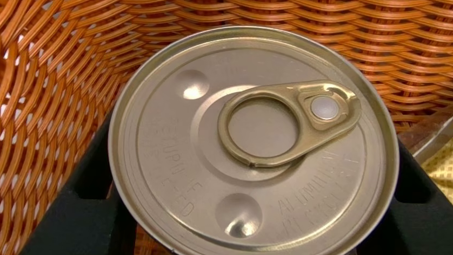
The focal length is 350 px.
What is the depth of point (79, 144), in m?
0.177
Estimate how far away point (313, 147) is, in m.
0.077
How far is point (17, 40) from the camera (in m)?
0.143
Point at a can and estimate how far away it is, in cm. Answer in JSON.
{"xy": [253, 146], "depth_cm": 7.8}
